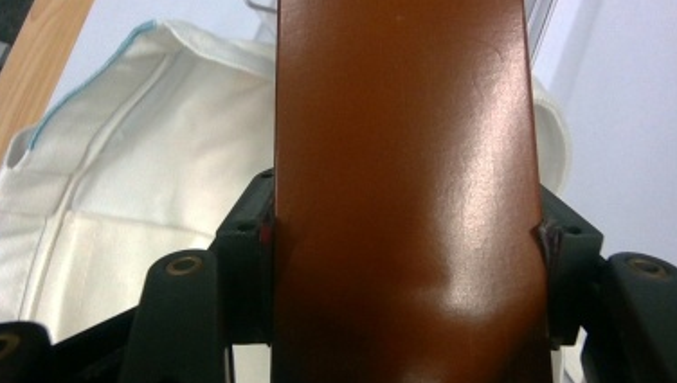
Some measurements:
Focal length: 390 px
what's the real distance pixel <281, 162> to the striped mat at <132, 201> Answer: The camera can't see the striped mat from here.
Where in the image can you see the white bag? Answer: <126, 184>
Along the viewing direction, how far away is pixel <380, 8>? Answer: It's roughly 8.8 cm from the lens.
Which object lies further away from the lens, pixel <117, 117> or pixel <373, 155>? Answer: Looks like pixel <117, 117>.
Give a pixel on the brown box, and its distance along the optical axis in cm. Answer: <406, 164>, 8.2 cm
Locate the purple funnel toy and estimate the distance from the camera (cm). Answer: The camera can't see the purple funnel toy from here.
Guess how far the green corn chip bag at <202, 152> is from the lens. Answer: This image doesn't seem to have a green corn chip bag in it.
